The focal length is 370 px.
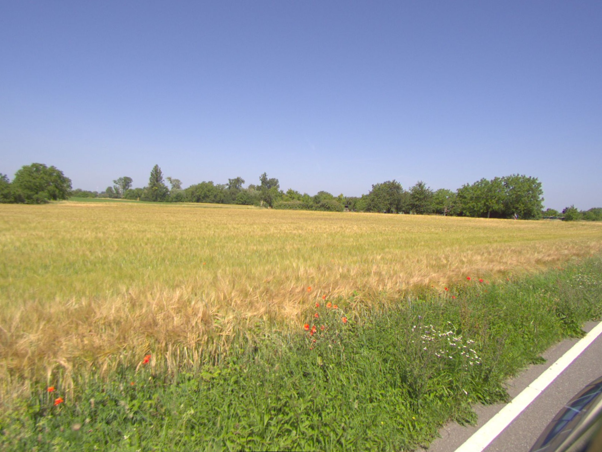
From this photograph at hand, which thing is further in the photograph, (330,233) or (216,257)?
(330,233)

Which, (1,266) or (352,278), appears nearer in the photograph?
(352,278)

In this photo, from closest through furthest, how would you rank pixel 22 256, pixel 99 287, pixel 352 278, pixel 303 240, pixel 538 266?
pixel 99 287 < pixel 352 278 < pixel 22 256 < pixel 538 266 < pixel 303 240

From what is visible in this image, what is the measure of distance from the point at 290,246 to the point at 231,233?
4.95m

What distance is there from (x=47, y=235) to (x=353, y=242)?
463 inches

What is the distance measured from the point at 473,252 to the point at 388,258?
162 inches

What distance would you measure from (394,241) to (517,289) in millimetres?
11368

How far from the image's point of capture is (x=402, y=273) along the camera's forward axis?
7.73 metres

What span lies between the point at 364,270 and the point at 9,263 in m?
8.03

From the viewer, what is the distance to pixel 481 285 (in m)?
7.55

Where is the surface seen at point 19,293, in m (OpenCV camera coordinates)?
(-4.32, 1.00, 5.48)

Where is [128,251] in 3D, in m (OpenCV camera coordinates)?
(-4.88, 0.69, 10.28)

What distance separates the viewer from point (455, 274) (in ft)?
25.4

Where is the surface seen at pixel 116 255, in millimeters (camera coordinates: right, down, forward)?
(-4996, 762, 9828)

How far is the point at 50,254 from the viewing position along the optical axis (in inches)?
379

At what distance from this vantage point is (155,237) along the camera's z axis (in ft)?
46.5

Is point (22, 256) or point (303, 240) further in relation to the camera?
point (303, 240)

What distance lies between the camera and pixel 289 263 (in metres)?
9.36

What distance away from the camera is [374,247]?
15548mm

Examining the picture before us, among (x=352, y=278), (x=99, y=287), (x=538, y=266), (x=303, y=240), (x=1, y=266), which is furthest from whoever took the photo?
(x=303, y=240)

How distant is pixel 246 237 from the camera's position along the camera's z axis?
54.3 ft

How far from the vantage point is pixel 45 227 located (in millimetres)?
16199

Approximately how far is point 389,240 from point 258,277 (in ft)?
43.5
